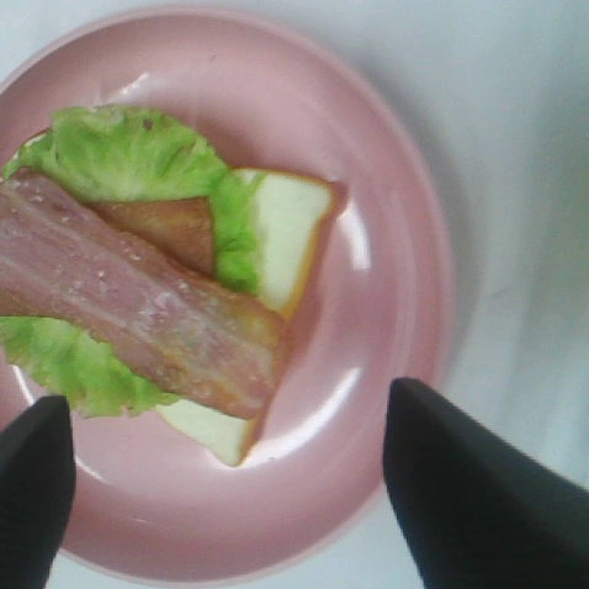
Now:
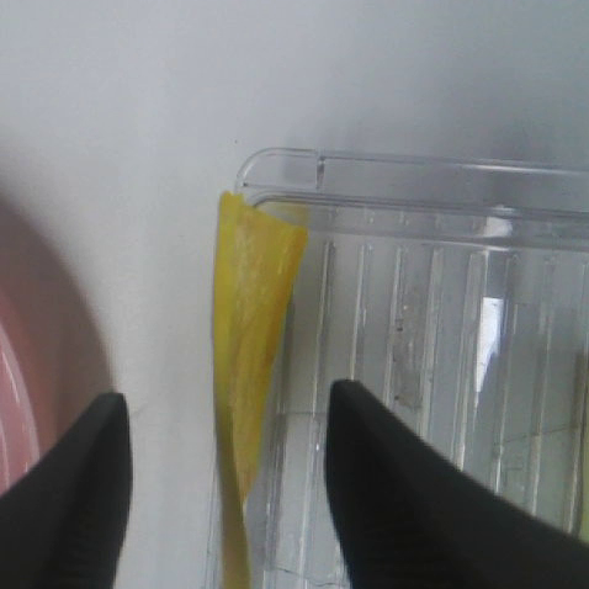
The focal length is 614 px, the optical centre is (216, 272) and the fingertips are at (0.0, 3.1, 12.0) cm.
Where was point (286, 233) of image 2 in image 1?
out of view
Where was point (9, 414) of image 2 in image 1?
[385, 281]
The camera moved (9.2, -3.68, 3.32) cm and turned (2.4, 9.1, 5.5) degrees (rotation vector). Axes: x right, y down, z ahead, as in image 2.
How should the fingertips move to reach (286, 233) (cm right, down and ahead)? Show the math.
In image 1: out of view, so can't triangulate
Depth: about 17.9 cm
Right of the camera = (x - centre x) * depth / focal length = (286 - 216) * 17.9 / 614 = 2.0 cm
Down from the camera = (y - centre y) * depth / focal length = (233 - 272) * 17.9 / 614 = -1.1 cm
Offset = (right, down, depth) - fingertips = (2.0, -1.1, 17.9) - (0.0, 3.1, 12.0) = (2.0, -4.2, 5.9) cm
Between the fingers? no
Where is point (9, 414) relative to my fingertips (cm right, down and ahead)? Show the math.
In image 1: (385, 281)
Lens distortion: small
With the camera's turn undone = (385, 281) rotated by (-2.4, -9.1, -5.5) degrees = (285, 295)
Parallax in x = 285 - 9 = 276 px
Pixels from centre = 285 - 216 = 69 px
Depth = (focal length * move right - pixels from centre * move ahead) / parallax = (614 * 9.2 - 69 * 3.32) / 276 = (5648.8 - 229.08) / 276 = 5419.72 / 276 = 19.6 cm
Right of the camera = (x - centre x) * depth / focal length = (9 - 216) * 19.6 / 614 = -6.6 cm
Down from the camera = (y - centre y) * depth / focal length = (414 - 272) * 19.6 / 614 = 4.5 cm
Offset = (right, down, depth) - fingertips = (-6.6, 4.5, 19.6) - (0.0, 3.1, 12.0) = (-6.6, 1.4, 7.6) cm
Between the fingers? no
